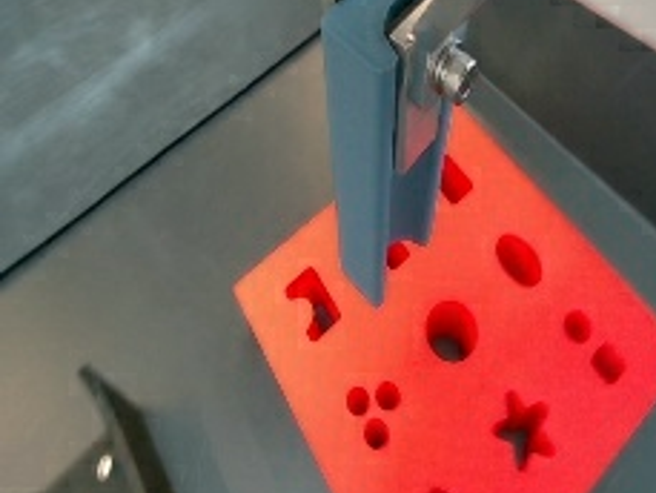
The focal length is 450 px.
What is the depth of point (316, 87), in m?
0.495
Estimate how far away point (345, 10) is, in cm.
11.9
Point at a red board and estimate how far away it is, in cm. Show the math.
Location: (505, 365)
Endpoints: (325, 476), (594, 249)
Apparent span = √((594 − 325)² + (476 − 249)²) = 352 px
Actual span ≈ 22.8 cm
Depth = focal length × actual span ÷ apparent span = 450 × 22.8 ÷ 352 = 29.1 cm
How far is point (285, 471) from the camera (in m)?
0.329
